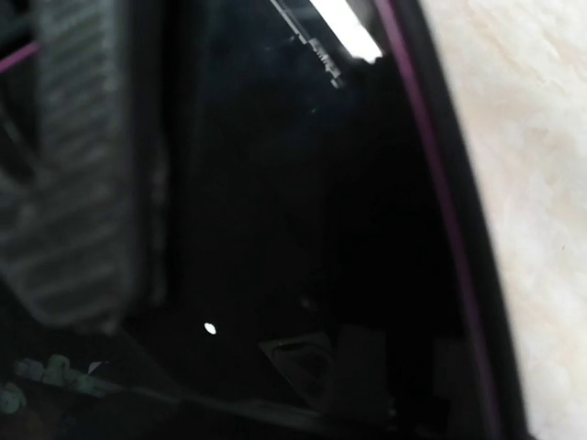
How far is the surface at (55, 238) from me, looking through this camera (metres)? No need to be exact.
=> 0.04 m
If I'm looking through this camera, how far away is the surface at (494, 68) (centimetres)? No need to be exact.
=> 26 cm
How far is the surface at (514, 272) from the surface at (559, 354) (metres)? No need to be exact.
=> 0.04 m
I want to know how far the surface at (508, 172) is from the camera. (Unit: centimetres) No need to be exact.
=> 23 cm
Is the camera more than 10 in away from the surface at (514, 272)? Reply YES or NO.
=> NO
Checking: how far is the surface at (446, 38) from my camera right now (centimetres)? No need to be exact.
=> 27 cm
